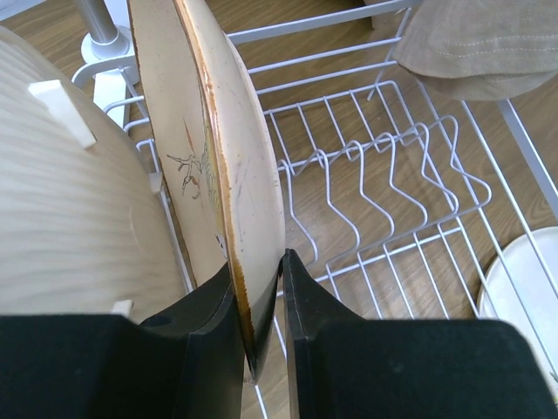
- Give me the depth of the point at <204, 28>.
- Roughly 92 millimeters.
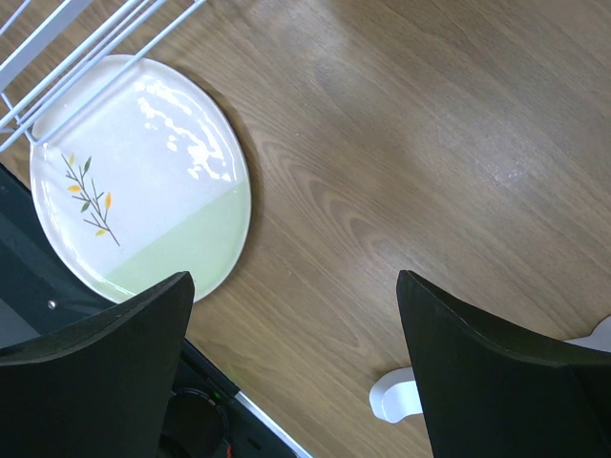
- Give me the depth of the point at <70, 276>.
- Roughly 361 millimeters.
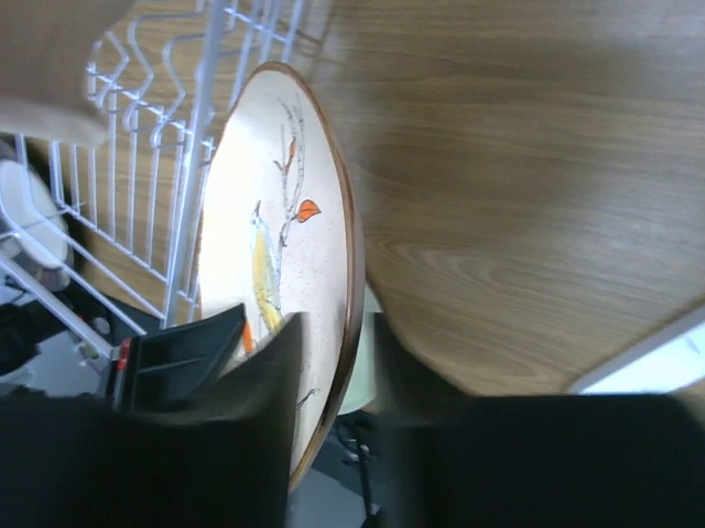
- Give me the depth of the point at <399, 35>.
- Roughly 286 millimeters.
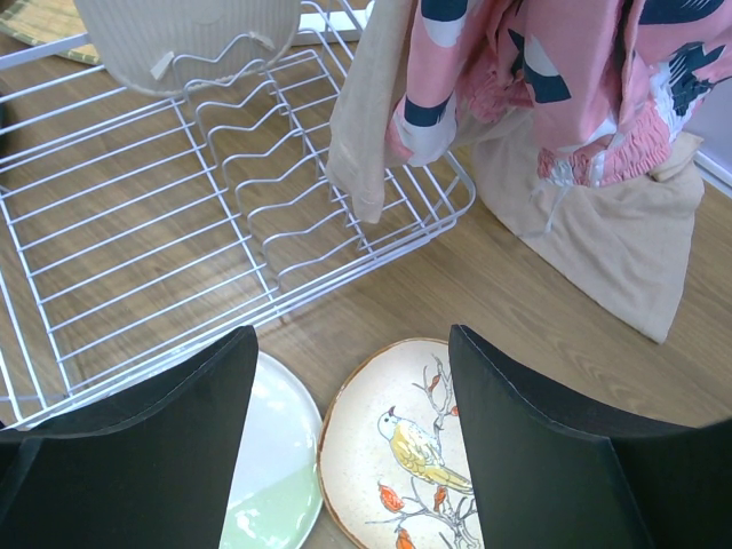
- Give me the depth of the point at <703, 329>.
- Roughly 476 millimeters.
